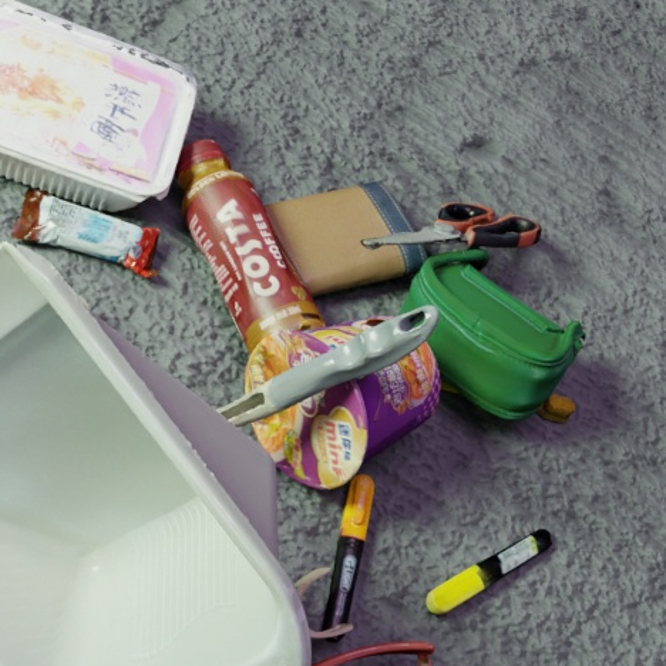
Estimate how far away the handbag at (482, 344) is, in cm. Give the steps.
Edges: (413, 276), (556, 389)
True size ≈ 13.7 cm
Size in pixels = √((556 - 413)² + (389 - 276)²) = 182 px
Focal length ≈ 1310 px
Distance from the camera = focal length · true size / size in pixels = 1310 · 13.7 / 182 = 98.6 cm
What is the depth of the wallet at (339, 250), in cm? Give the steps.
Edges: (285, 251), (411, 223)
True size ≈ 9.9 cm
Size in pixels = √((411 - 285)² + (251 - 223)²) = 129 px
Distance from the camera = focal length · true size / size in pixels = 1310 · 9.9 / 129 = 100.5 cm
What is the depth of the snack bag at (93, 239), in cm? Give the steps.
Edges: (20, 212), (154, 251)
True size ≈ 9.8 cm
Size in pixels = √((154 - 20)² + (251 - 212)²) = 140 px
Distance from the camera = focal length · true size / size in pixels = 1310 · 9.8 / 140 = 91.7 cm
